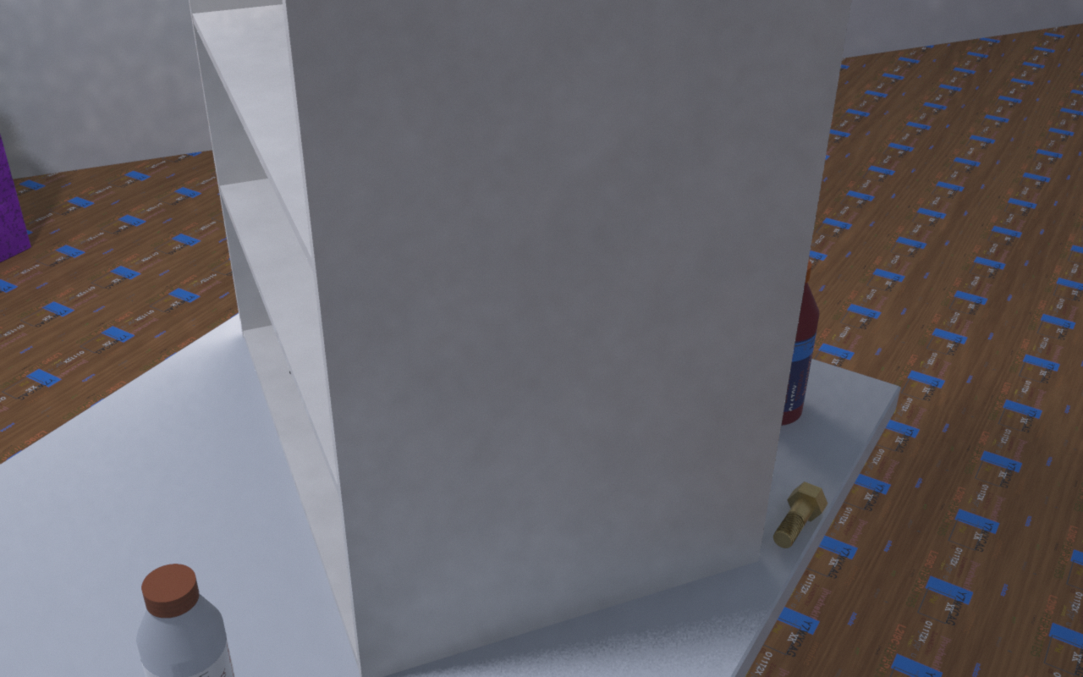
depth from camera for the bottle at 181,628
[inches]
About 25.1 inches

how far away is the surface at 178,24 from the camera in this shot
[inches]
About 108.1 inches

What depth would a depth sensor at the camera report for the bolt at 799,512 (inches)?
About 33.7 inches

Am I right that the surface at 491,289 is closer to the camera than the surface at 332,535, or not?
Yes

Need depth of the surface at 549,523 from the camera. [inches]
About 28.8 inches

